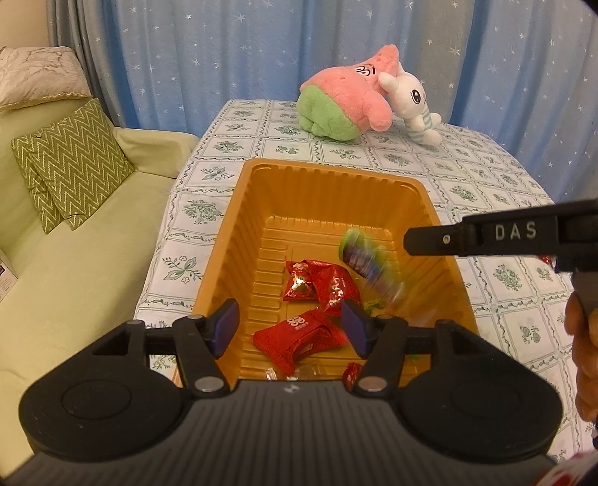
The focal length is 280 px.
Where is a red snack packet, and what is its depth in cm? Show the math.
Pixel: (295, 338)
Opposite edges: (268, 356), (330, 320)
Size in pixels = √((330 − 268)² + (356 − 320)²) = 72 px
Physical size ≈ 5.8 cm
Depth = focal length × physical size / size in pixels = 280 × 5.8 / 72 = 22.6 cm
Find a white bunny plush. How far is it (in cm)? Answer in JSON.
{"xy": [406, 92], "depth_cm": 45.0}
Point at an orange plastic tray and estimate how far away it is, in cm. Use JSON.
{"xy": [287, 209], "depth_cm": 33.8}
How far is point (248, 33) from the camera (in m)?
0.693
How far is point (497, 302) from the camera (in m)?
0.267
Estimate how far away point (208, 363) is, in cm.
6.9
